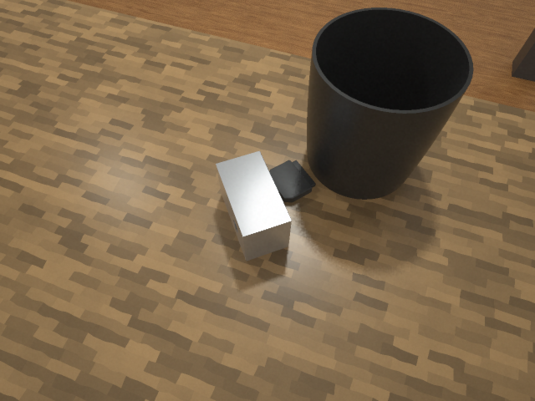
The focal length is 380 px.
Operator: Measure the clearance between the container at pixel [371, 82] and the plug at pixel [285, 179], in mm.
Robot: 7
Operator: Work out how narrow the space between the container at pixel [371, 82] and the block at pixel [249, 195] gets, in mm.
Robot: 47
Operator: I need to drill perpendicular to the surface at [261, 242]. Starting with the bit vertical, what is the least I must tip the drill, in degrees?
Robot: 90
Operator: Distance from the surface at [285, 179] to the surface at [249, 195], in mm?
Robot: 67
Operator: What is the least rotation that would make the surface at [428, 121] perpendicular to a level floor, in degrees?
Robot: 1
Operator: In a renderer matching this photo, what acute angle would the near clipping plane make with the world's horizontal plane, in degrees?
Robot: 31
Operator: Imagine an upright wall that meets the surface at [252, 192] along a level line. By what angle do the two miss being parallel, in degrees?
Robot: 90
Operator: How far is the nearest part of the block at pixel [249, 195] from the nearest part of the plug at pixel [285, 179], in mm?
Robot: 7
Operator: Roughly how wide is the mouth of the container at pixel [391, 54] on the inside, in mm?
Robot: 112
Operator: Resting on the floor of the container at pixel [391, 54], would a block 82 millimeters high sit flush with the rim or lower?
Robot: Yes.
